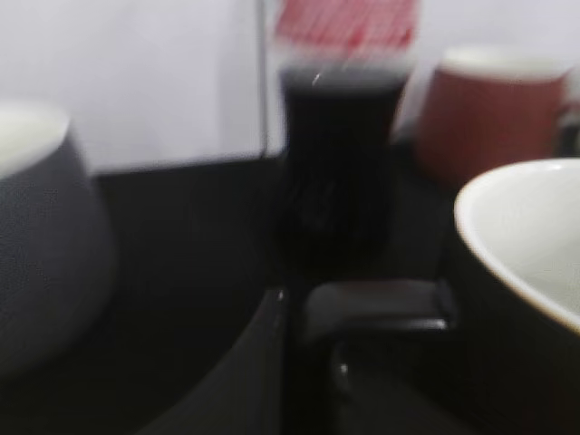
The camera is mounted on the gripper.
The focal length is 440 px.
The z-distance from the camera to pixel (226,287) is 206 millimetres.
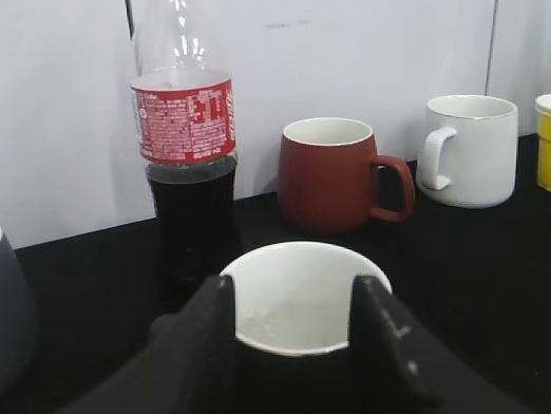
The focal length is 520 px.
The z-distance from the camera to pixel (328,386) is 207 millimetres.
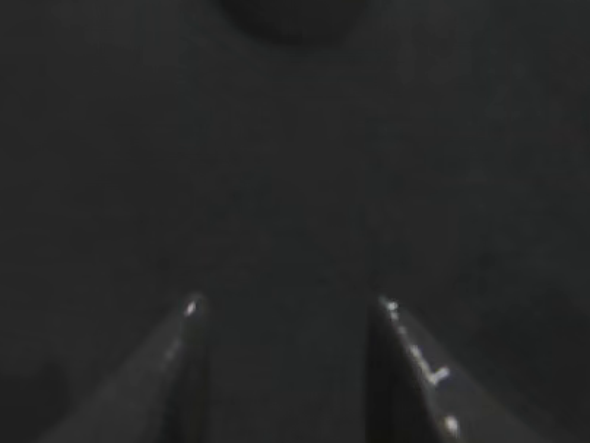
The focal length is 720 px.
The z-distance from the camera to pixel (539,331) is 327 millimetres.
